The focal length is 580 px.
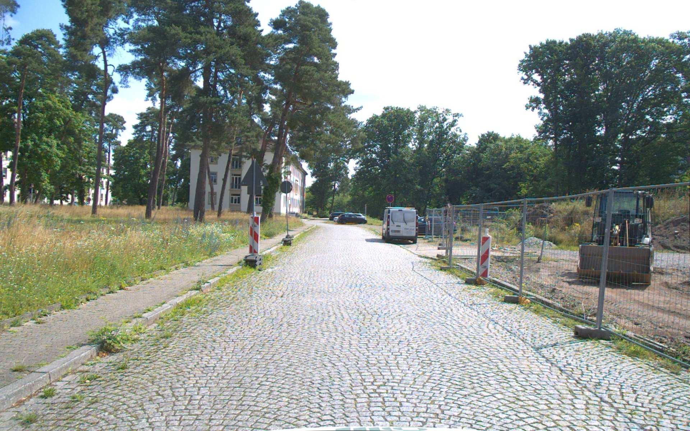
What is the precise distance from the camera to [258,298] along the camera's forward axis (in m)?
10.6

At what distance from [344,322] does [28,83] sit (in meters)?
72.1

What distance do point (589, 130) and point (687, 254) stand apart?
5689 centimetres

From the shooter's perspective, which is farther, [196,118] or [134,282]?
[196,118]

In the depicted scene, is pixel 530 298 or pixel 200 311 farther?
pixel 530 298

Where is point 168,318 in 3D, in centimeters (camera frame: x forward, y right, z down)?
(853, -268, 150)

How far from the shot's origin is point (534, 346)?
699 centimetres

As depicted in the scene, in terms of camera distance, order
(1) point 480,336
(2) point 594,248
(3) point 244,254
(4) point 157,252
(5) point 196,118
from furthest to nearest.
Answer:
(5) point 196,118, (3) point 244,254, (2) point 594,248, (4) point 157,252, (1) point 480,336

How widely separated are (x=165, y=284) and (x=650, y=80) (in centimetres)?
8096

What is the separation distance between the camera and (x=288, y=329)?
7584 millimetres

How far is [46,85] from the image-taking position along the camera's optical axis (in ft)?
223

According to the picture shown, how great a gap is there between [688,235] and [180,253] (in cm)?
2730

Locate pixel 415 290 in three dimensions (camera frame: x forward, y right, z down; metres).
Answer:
(12.13, 1.36, 1.56)

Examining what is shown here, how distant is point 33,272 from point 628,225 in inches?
604

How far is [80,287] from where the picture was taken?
9.36m

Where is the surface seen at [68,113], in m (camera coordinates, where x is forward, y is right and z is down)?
(73.02, -35.50, -11.79)

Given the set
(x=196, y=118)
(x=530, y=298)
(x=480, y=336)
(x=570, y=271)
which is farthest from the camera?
(x=196, y=118)

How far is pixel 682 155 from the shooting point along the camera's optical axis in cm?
7977

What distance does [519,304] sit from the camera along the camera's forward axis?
35.5 feet

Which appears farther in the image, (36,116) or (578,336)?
(36,116)

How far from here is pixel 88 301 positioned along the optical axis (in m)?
9.17

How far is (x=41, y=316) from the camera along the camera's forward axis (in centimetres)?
777

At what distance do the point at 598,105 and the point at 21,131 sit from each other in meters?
69.9
